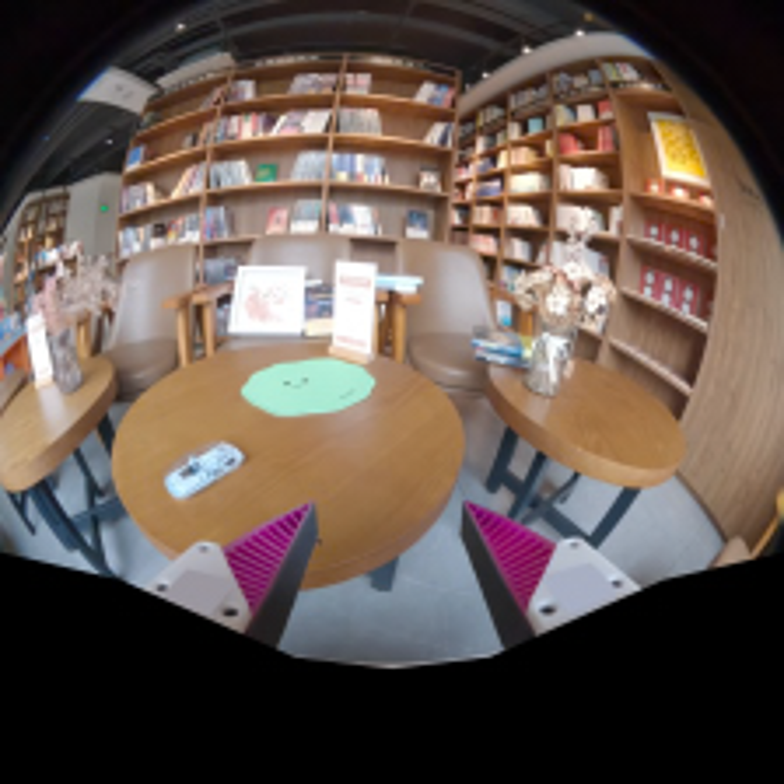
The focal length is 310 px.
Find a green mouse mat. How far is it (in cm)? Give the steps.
Location: (309, 386)
Edges: (242, 394), (371, 380)
Apparent size = √((371 - 242)² + (394 - 380)²) = 130 px
Actual size ≈ 24.6 cm
Distance from the camera = focal length × actual size / apparent size = 310 × 24.6 / 130 = 58.7 cm
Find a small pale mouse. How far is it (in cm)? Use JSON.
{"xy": [204, 467], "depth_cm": 31.1}
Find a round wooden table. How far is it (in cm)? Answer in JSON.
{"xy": [334, 474], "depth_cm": 36.1}
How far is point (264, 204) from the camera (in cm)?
184.1
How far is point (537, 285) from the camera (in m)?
0.534
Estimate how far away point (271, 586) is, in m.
0.081
